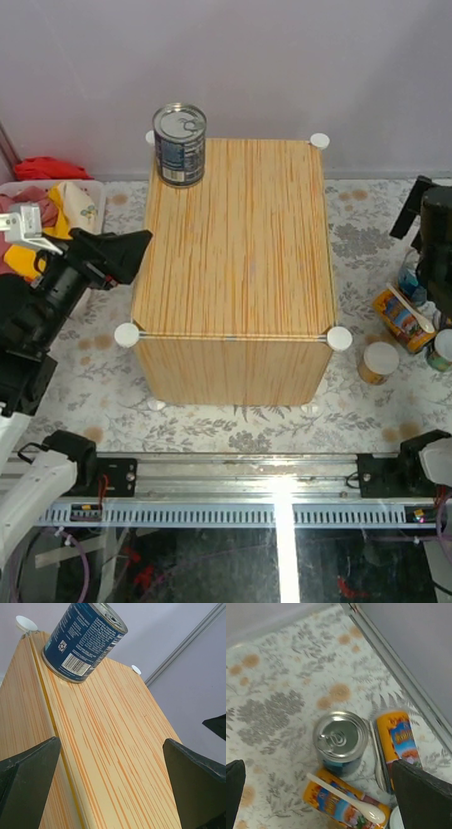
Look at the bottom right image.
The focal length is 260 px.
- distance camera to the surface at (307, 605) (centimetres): 65.2
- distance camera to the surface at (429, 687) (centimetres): 57.3
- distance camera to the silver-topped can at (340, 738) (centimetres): 39.7
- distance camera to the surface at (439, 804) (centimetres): 9.4
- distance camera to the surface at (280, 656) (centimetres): 59.4
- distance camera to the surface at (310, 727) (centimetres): 51.9
